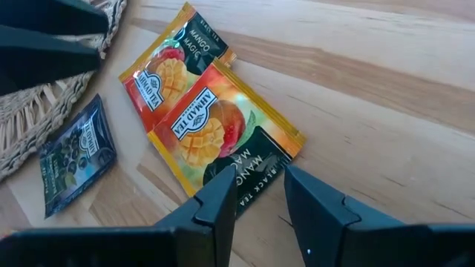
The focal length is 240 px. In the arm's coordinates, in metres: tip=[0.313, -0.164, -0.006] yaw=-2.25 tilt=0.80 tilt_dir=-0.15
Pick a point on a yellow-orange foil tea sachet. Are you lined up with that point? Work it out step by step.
Yellow-orange foil tea sachet: at (221, 130)
Where the gripper would land, going straight down: (269, 177)
Gap right in the picture ≈ -0.026 m
Gap up in the picture ≈ 0.027 m
Picture right, in the arm's axes = (cos(yaw), sin(yaw)) = (cos(-2.25), sin(-2.25)) = (-0.628, -0.778)
Picture up, in the arm's axes = (-sin(yaw), cos(yaw)) = (0.778, -0.628)
Move = gap right · picture right + gap up · picture up = -0.026 · (-0.628, -0.778) + 0.027 · (0.778, -0.628) = (0.037, 0.003) m
Goal = tip + move = (0.313, -0.164) + (0.037, 0.003) = (0.350, -0.161) m
Length of the move = √(0.037² + 0.003²) = 0.037 m
Lined up (within 0.02 m)? 0.037 ≥ 0.02, so no
